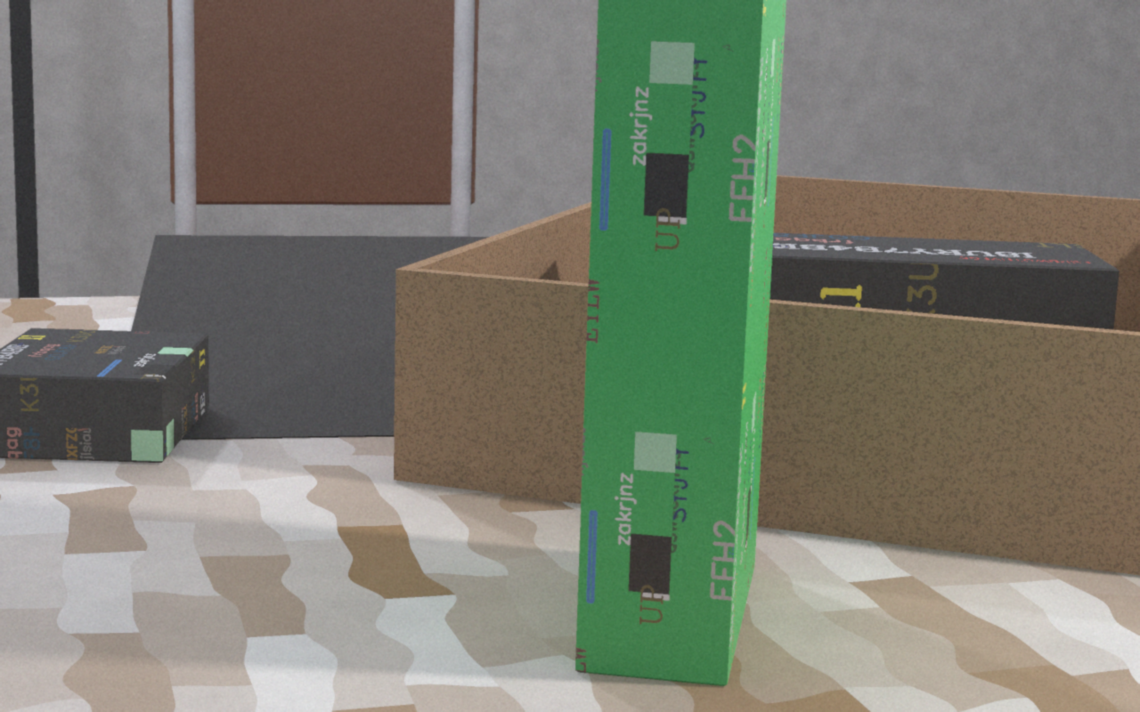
<question>How far does the camera sit from point 675,387?
A. 45 cm B. 81 cm</question>
<answer>A</answer>
<question>What's the straight distance from point 636,222 over to the box at 101,393?
A. 27 cm B. 39 cm C. 19 cm</question>
<answer>A</answer>
<question>How far away does point 422,119 sit from the point where this was shot?
A. 251 cm B. 431 cm</question>
<answer>A</answer>
<question>Could you estimate how much farther point 959,84 is from the camera than point 636,222?
A. 426 cm B. 205 cm C. 99 cm</question>
<answer>A</answer>
<question>I want to know how far the box at 101,393 is from the camera.
A. 44 cm B. 21 cm C. 30 cm D. 64 cm</question>
<answer>D</answer>
<question>Say the depth of point 184,361.
A. 68 cm B. 31 cm</question>
<answer>A</answer>
